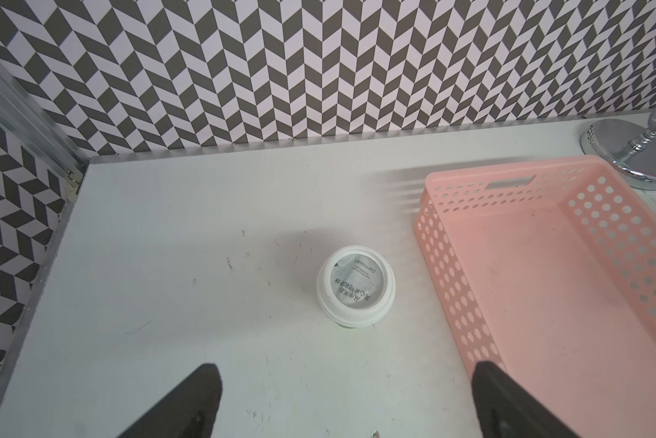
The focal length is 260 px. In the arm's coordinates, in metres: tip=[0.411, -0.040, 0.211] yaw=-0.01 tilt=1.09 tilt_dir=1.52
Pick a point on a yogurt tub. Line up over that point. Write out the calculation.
Yogurt tub: pixel (356, 276)
Spot straight below the gripper: (318, 398)
Gap right in the image ≈ 0.033 m
Gap up in the image ≈ 0.088 m
Image right, in the arm's axes = (cos(yaw), sin(yaw)) = (cos(-0.01), sin(-0.01)) = (1.000, -0.010)
Image up, in the arm's axes = (-sin(yaw), cos(yaw)) = (0.010, 1.000)
Move = gap right · image right + gap up · image up = 0.033 · (1.000, -0.010) + 0.088 · (0.010, 1.000) = (0.034, 0.088) m
Target = tip + move = (0.411, -0.040) + (0.034, 0.088) = (0.445, 0.048) m
Distance to move = √(0.034² + 0.088²) = 0.094 m
Lined up before the move (within 0.02 m)? 0.094 ≥ 0.02, so no
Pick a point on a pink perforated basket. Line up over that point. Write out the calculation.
Pink perforated basket: pixel (558, 265)
Spot straight below the gripper: (318, 398)
Gap right in the image ≈ 0.314 m
Gap up in the image ≈ 0.139 m
Image right, in the arm's axes = (cos(yaw), sin(yaw)) = (cos(-0.01), sin(-0.01)) = (1.000, -0.010)
Image up, in the arm's axes = (-sin(yaw), cos(yaw)) = (0.010, 1.000)
Move = gap right · image right + gap up · image up = 0.314 · (1.000, -0.010) + 0.139 · (0.010, 1.000) = (0.315, 0.136) m
Target = tip + move = (0.411, -0.040) + (0.315, 0.136) = (0.726, 0.096) m
Distance to move = √(0.315² + 0.136²) = 0.343 m
Lined up before the move (within 0.02 m)? 0.343 ≥ 0.02, so no
